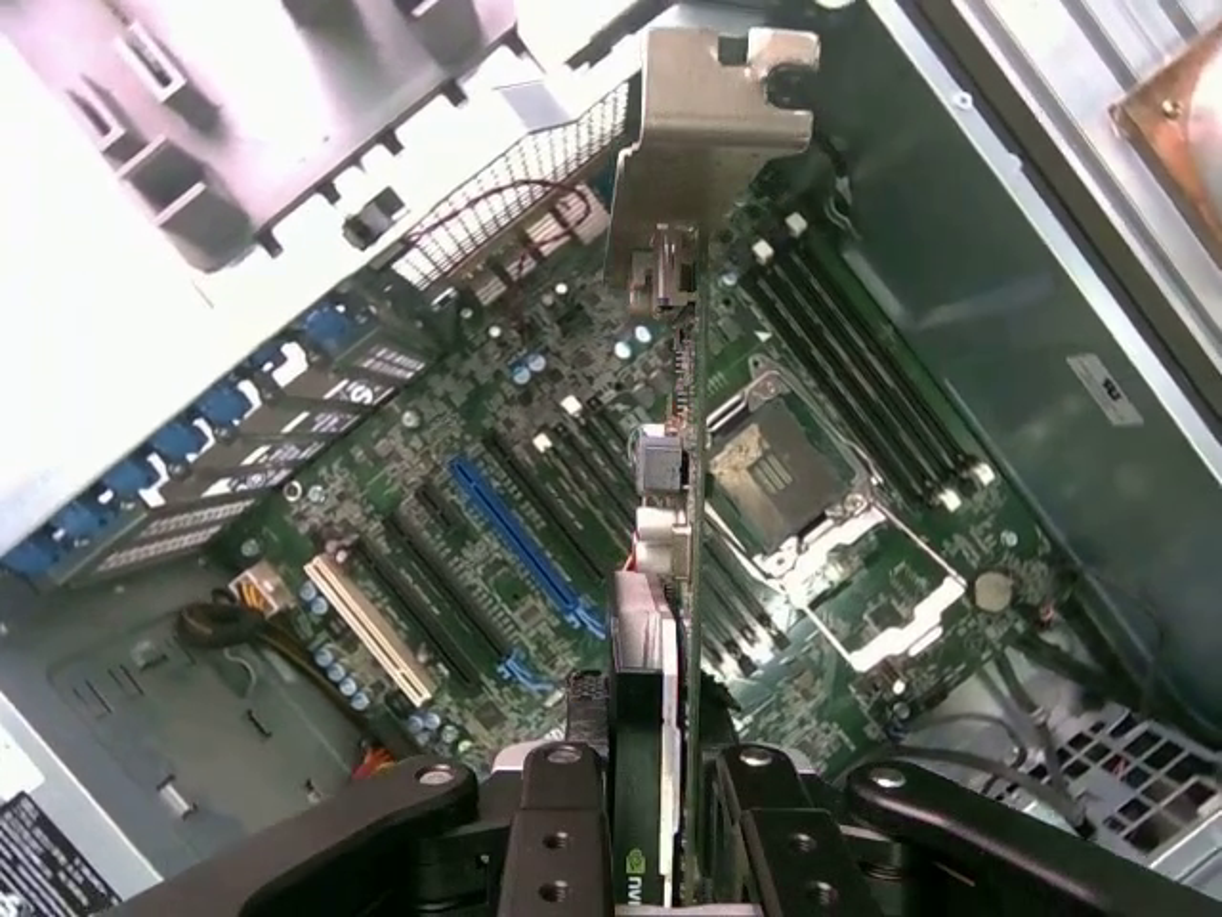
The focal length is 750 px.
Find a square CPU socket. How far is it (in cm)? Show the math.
Position in the image: (770, 472)
Edges: (736, 431), (810, 524)
Size in the image = √((810 - 736)² + (524 - 431)²) = 119 px
Actual size ≈ 5.8 cm
Distance = focal length × actual size / size in the image = 750 × 5.8 / 119 = 36.6 cm
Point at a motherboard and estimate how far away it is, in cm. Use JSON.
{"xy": [443, 553], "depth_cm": 36.6}
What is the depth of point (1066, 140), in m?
0.387
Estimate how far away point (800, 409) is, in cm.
36.4
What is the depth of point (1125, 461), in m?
0.267
